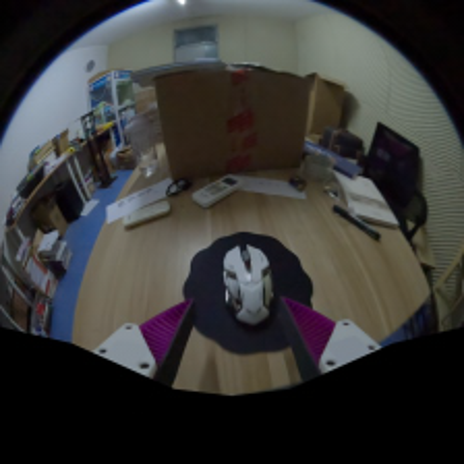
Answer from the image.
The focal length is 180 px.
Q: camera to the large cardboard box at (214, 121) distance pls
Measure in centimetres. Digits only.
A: 38.6
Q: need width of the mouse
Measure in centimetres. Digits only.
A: 6.1
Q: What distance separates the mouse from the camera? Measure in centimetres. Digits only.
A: 24.2
